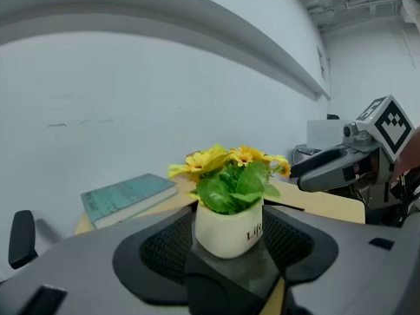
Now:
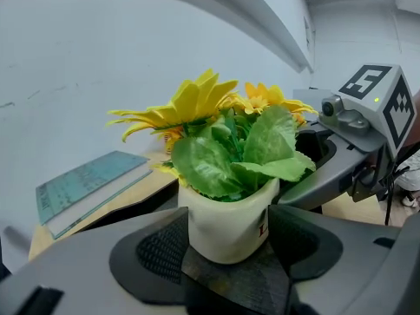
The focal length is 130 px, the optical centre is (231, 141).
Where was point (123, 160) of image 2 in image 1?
[157, 182]
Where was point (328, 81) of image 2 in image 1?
[345, 106]
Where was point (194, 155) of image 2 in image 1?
[209, 189]
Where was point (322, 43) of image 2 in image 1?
[337, 69]
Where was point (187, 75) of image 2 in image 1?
[209, 114]
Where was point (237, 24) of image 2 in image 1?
[252, 66]
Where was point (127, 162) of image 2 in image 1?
[160, 184]
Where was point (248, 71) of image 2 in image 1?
[263, 107]
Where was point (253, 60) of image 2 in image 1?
[268, 96]
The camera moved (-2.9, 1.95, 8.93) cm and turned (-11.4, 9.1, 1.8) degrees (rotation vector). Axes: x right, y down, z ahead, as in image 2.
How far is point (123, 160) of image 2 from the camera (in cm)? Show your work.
Same point in image 1: (157, 182)
Lens distortion: too large to triangulate
Depth ≈ 27.2 cm
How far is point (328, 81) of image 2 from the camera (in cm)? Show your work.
Same point in image 1: (345, 106)
Lens distortion: too large to triangulate
Depth ≈ 213.1 cm
